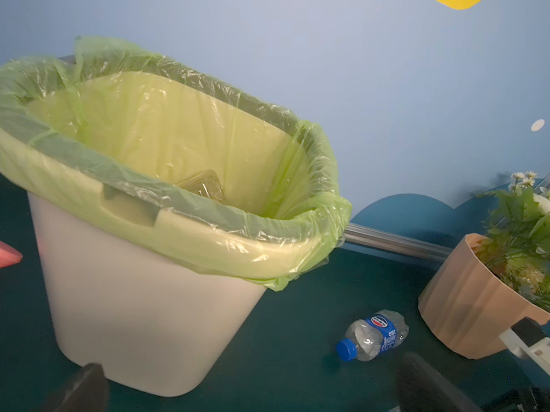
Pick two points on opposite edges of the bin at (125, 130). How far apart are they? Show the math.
Actual size ≈ 28.5 cm
Opposite edges: (39, 252), (321, 130)
Size in pixels = √((321 - 39)² + (252 - 130)²) = 307 px
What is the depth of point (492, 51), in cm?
48.2
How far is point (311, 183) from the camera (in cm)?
24.9
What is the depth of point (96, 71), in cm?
26.1
